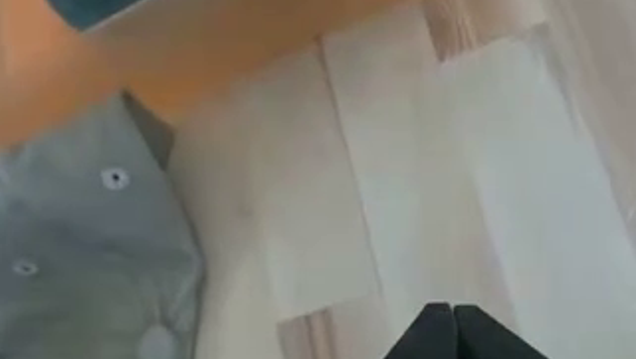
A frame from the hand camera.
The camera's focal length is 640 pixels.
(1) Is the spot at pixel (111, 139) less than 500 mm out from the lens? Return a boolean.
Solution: true
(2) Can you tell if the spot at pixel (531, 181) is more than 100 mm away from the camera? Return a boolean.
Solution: true
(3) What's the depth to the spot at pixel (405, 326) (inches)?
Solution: 8.9 in
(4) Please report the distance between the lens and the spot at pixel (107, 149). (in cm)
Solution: 24.2 cm
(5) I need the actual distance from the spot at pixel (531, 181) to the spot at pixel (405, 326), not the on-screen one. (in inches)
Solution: 2.7 in
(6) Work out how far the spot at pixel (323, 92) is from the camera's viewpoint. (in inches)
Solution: 10.5 in
